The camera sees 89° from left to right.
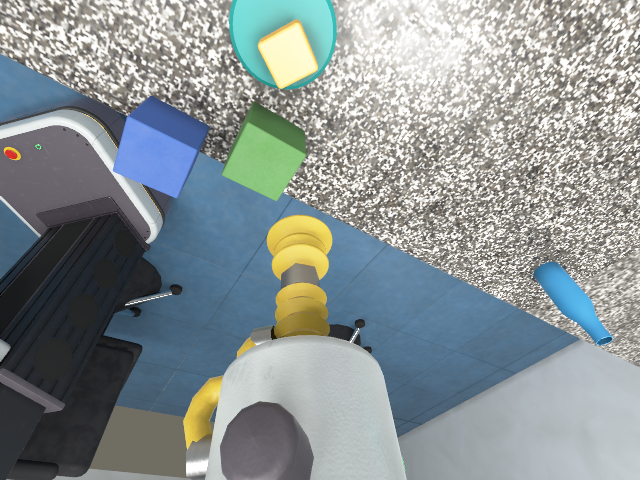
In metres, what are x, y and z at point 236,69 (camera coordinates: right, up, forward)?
(-0.118, 0.241, 0.461)

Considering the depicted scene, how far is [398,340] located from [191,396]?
5.962 ft

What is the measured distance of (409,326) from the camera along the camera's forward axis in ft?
7.622

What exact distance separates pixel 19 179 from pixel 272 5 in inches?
50.61

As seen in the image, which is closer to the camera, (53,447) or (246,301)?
(53,447)

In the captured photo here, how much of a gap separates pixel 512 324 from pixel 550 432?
3.102 ft

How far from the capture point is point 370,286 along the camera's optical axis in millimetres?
2023

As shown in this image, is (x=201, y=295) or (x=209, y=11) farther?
(x=201, y=295)

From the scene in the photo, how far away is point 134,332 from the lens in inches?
85.54

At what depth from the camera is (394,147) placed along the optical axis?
0.551 metres

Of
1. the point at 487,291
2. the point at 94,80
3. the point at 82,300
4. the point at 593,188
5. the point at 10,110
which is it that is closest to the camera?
the point at 94,80

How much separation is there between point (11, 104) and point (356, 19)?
1472mm

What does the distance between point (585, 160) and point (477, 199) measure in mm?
192

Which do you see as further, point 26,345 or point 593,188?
point 26,345

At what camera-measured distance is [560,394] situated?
2550 millimetres

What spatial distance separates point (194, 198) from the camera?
1.544m

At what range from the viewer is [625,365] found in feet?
7.516

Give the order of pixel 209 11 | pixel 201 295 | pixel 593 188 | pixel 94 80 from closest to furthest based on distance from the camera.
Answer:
1. pixel 209 11
2. pixel 94 80
3. pixel 593 188
4. pixel 201 295

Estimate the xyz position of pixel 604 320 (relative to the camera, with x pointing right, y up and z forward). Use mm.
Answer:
(810, -229, 929)

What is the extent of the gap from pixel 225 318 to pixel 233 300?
0.194 meters

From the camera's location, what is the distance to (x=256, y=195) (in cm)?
155.5

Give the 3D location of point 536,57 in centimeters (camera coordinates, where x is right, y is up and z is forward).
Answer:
(31.5, 26.6, 47.5)

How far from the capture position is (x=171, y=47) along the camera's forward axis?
439mm
